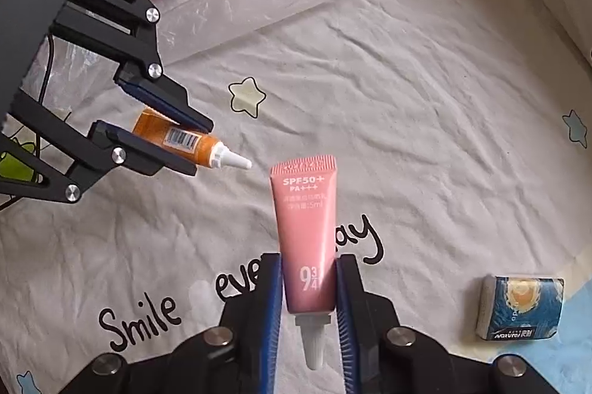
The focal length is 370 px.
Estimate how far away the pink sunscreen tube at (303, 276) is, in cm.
13.0
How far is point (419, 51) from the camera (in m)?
0.276
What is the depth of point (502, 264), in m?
0.231
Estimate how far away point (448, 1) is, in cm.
29.2
